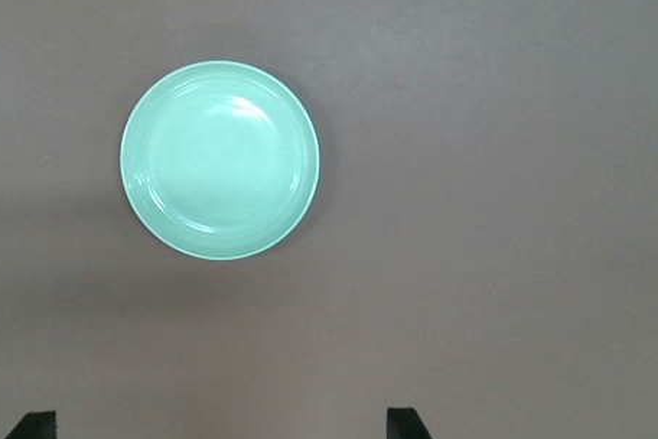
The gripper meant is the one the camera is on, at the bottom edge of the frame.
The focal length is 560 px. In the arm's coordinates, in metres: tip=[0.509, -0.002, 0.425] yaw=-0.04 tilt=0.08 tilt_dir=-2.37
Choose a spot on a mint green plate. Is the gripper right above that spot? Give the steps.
Mint green plate: at (218, 145)
Going straight down, the gripper lands at: (265, 203)
Gap right in the image ≈ -0.047 m
Gap up in the image ≈ 0.061 m
Image right, in the arm's axes = (cos(yaw), sin(yaw)) = (cos(-0.04), sin(-0.04)) = (0.999, -0.040)
Image up, in the arm's axes = (-sin(yaw), cos(yaw)) = (0.040, 0.999)
Move = gap right × image right + gap up × image up = -0.047 × (0.999, -0.040) + 0.061 × (0.040, 0.999) = (-0.045, 0.063) m
New position = tip + move = (0.509, -0.002) + (-0.045, 0.063) = (0.464, 0.061) m
Length of the move = √((-0.045)² + 0.063²) = 0.077 m
Lined up (within 0.02 m)? 0.077 ≥ 0.02, so no
